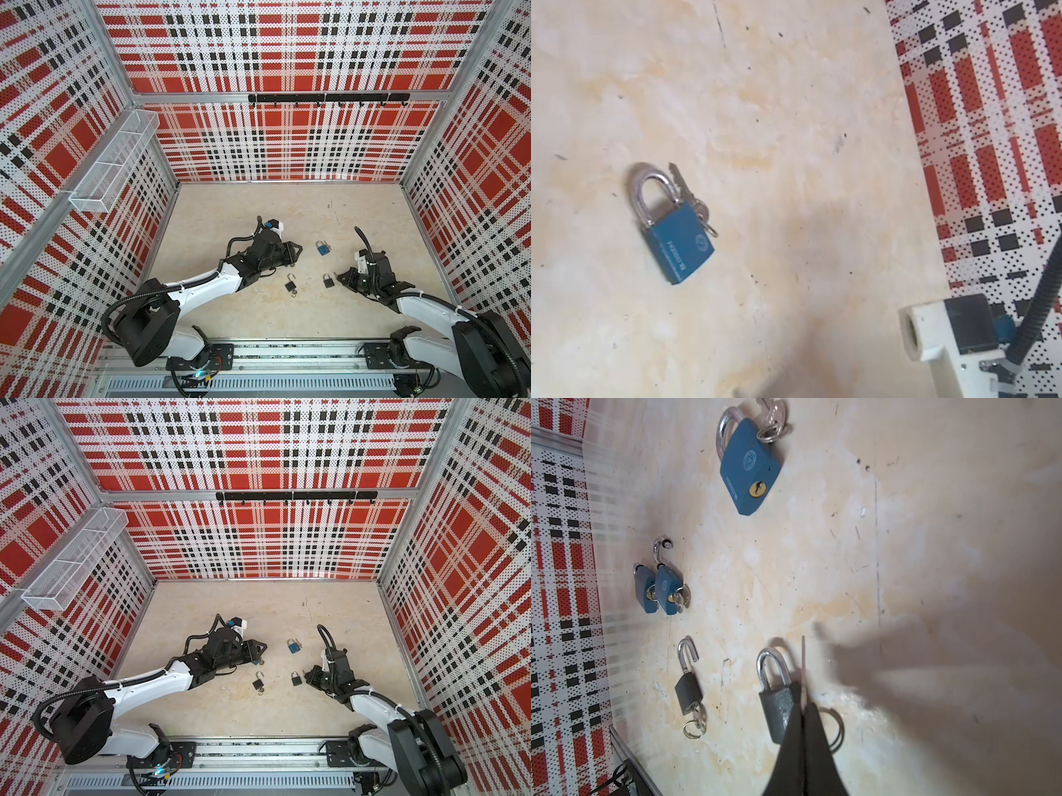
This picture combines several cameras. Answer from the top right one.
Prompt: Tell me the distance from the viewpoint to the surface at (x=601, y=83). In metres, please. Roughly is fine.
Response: Approximately 0.26 metres.

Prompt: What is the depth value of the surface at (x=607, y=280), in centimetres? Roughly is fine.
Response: Approximately 23 centimetres.

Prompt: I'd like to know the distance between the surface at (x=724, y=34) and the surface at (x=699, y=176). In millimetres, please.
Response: Approximately 121 millimetres.

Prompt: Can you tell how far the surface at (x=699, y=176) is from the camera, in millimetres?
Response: Approximately 309 millimetres.

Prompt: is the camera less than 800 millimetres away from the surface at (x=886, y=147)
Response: Yes.

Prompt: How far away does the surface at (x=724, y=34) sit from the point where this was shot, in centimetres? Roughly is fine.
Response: Approximately 37 centimetres.

